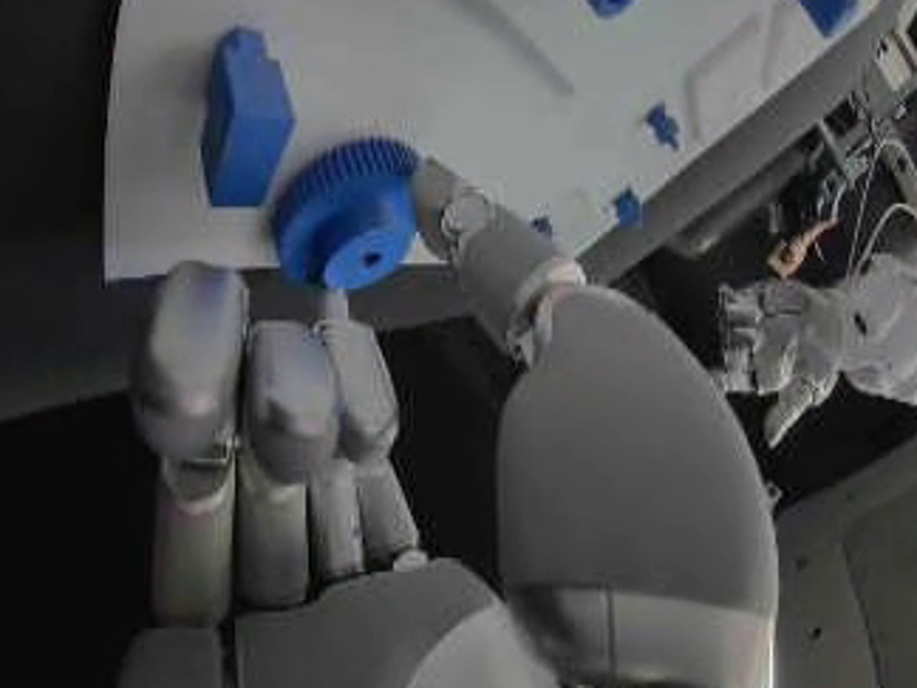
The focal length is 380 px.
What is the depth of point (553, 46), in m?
0.101
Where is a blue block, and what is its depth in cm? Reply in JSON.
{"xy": [244, 117], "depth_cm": 6.1}
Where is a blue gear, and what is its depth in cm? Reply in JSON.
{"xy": [346, 213], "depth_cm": 12.3}
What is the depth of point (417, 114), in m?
0.119
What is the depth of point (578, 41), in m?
0.105
